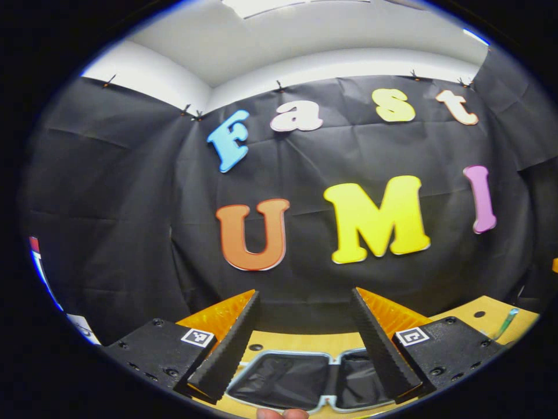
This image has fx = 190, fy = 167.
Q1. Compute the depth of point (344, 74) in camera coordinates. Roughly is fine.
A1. The distance from the camera to point (344, 74) is 66 cm.

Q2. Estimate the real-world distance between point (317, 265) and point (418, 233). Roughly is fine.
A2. Point (418, 233) lies at a distance from point (317, 265) of about 34 cm.

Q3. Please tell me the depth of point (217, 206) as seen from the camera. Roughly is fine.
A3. Looking through the camera, point (217, 206) is about 68 cm away.

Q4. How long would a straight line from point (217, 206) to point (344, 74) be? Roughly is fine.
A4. The vector from point (217, 206) to point (344, 74) has a length of 95 cm.

